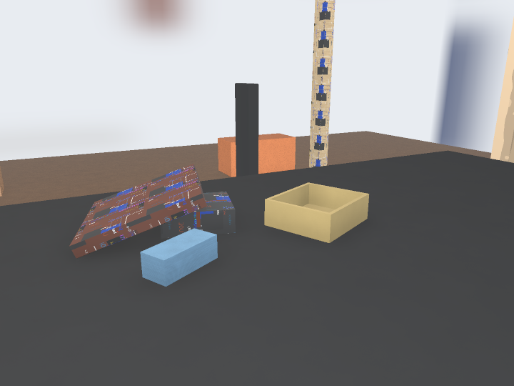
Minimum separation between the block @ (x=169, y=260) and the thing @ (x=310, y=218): 124 mm
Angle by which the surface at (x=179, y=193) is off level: 19 degrees
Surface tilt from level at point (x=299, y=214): 90 degrees
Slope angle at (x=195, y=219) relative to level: 90 degrees
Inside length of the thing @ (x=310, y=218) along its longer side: 110 mm
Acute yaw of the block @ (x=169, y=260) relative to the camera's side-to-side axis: 56 degrees
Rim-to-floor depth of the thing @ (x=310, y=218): 35 mm
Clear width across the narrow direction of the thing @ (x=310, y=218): 97 mm
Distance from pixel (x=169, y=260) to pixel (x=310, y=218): 208 mm
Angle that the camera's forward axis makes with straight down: 74 degrees
